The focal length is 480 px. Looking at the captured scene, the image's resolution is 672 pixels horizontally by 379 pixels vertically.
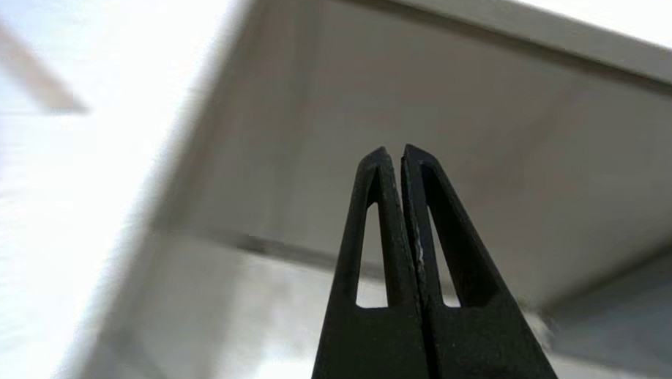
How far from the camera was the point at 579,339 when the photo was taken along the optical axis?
1039mm

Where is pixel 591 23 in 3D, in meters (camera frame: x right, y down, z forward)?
(0.249, -0.162, 0.455)

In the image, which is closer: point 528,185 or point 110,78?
point 110,78

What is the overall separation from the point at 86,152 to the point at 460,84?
427mm

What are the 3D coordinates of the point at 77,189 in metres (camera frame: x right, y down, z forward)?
(-0.142, 0.000, 0.266)

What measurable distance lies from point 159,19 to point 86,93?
0.081 m

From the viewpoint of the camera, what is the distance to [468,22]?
1.550 feet

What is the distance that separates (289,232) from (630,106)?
654mm

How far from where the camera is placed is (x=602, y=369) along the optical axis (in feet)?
3.693

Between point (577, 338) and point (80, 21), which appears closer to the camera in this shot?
point (80, 21)

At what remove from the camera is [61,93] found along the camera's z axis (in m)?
0.295

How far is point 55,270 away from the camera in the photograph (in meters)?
0.242

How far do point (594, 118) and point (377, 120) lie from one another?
276 mm

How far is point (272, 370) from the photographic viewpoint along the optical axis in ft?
3.468

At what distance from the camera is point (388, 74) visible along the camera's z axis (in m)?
0.575

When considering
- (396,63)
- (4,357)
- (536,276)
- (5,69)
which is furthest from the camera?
(536,276)

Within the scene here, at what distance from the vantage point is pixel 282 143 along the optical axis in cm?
72.4

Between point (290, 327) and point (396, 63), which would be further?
point (290, 327)

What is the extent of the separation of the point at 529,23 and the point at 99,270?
0.431 metres

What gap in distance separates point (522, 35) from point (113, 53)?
1.232ft

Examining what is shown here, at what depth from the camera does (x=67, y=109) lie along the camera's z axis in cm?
29.1

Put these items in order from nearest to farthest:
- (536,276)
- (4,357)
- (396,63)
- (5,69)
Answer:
(4,357)
(5,69)
(396,63)
(536,276)

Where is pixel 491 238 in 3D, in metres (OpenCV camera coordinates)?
(0.292, 0.092, 0.889)
